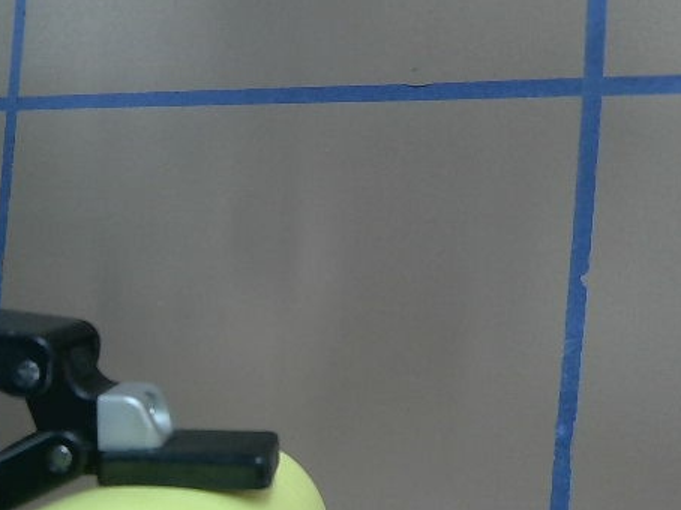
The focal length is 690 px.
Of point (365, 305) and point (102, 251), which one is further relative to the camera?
point (102, 251)

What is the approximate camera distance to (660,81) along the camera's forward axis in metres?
0.372

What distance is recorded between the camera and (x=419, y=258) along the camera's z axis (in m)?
0.404

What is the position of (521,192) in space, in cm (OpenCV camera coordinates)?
(10.0, -3.4, 38.9)

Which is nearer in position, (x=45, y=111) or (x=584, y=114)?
(x=584, y=114)

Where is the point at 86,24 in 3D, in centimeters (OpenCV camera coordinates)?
(-18.1, -16.4, 49.1)

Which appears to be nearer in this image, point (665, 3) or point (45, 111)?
point (665, 3)

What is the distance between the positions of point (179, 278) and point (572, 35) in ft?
0.910

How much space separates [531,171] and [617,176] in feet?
0.143

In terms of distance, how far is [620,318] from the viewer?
1.209ft

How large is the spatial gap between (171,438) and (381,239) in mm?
235

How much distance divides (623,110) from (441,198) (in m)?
0.105

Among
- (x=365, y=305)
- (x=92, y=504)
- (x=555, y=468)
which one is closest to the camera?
(x=92, y=504)

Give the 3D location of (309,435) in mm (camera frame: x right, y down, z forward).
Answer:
(-19, 110, 417)

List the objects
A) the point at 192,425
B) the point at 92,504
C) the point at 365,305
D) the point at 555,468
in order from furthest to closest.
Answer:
the point at 192,425 > the point at 365,305 > the point at 555,468 > the point at 92,504

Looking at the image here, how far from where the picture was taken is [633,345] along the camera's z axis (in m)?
0.365

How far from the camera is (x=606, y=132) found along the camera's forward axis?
0.378m

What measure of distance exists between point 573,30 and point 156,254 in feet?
0.944

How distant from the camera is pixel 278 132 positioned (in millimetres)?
438

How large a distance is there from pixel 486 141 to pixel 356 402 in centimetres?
16.9

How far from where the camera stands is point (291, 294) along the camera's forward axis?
427 mm

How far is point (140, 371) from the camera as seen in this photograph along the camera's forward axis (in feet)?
1.500

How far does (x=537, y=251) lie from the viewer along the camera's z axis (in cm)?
38.4
